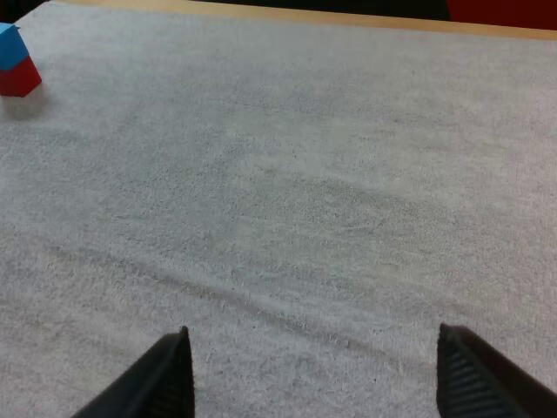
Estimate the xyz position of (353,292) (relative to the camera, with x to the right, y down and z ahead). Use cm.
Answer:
(5.2, 5.6, 39.6)

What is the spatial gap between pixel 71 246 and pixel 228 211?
13.9 cm

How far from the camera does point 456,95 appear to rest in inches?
22.01

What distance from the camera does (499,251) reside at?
1.339 feet

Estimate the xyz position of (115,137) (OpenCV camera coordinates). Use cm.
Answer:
(-18.4, -8.7, 57.8)

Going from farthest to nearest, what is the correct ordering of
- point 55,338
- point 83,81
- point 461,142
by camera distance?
point 83,81 → point 461,142 → point 55,338

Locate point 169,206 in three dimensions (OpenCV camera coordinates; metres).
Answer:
(-0.106, -0.010, 0.489)

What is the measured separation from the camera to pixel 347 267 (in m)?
0.414

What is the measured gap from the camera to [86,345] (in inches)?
15.34

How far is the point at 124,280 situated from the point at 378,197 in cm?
22.6

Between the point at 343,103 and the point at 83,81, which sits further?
the point at 83,81

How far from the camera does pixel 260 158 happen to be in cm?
52.5

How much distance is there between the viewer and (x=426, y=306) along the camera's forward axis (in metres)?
0.380

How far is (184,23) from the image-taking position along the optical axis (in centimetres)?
75.9

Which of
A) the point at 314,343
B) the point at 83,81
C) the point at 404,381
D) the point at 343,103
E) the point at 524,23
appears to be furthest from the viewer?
the point at 524,23

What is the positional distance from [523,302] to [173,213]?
0.969 ft

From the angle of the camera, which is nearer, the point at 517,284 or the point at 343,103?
the point at 517,284

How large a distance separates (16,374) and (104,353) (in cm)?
6.2

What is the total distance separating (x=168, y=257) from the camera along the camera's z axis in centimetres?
44.4

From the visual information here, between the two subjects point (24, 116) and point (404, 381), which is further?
point (24, 116)

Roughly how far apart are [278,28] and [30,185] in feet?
1.234

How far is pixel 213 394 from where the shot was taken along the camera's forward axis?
35.0 cm

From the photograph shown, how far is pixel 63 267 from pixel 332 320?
23.3 cm
